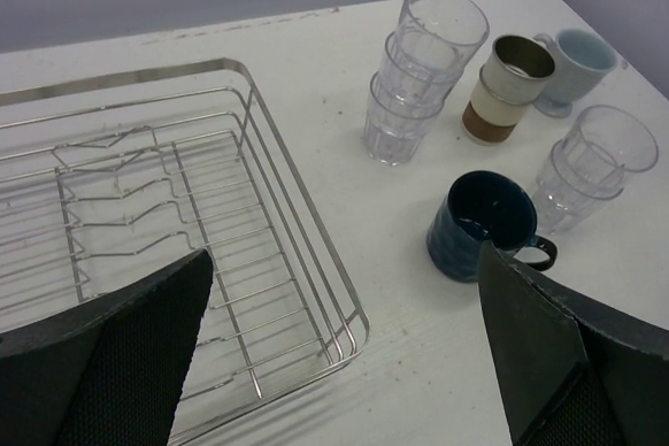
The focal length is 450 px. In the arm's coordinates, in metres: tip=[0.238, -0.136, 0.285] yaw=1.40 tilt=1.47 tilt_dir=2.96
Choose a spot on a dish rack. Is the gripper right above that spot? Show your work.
Dish rack: at (128, 171)
Spot straight below the gripper: (300, 429)
Gap right in the picture ≈ -0.202 m
Gap up in the picture ≈ 0.237 m
Picture right, in the arm's axes = (cos(yaw), sin(yaw)) = (cos(1.40), sin(1.40)) = (0.170, 0.985)
Picture up, in the arm's axes = (-sin(yaw), cos(yaw)) = (-0.985, 0.170)
Move = gap right × picture right + gap up × picture up = -0.202 × (0.170, 0.985) + 0.237 × (-0.985, 0.170) = (-0.268, -0.159) m
New position = tip + move = (0.238, -0.136) + (-0.268, -0.159) = (-0.030, -0.295) m
Distance to move = √((-0.268)² + (-0.159)²) = 0.312 m
Lined up (within 0.02 m)? 0.312 ≥ 0.02, so no
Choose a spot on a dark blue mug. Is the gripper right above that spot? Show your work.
Dark blue mug: at (485, 207)
Spot straight below the gripper: (300, 429)
Gap right in the picture ≈ 0.174 m
Gap up in the picture ≈ 0.211 m
Picture right, in the arm's axes = (cos(yaw), sin(yaw)) = (cos(1.40), sin(1.40)) = (0.170, 0.985)
Picture up, in the arm's axes = (-sin(yaw), cos(yaw)) = (-0.985, 0.170)
Move = gap right × picture right + gap up × picture up = 0.174 × (0.170, 0.985) + 0.211 × (-0.985, 0.170) = (-0.178, 0.207) m
New position = tip + move = (0.238, -0.136) + (-0.178, 0.207) = (0.060, 0.071) m
Distance to move = √((-0.178)² + 0.207²) = 0.273 m
Lined up (within 0.02 m)? 0.273 ≥ 0.02, so no
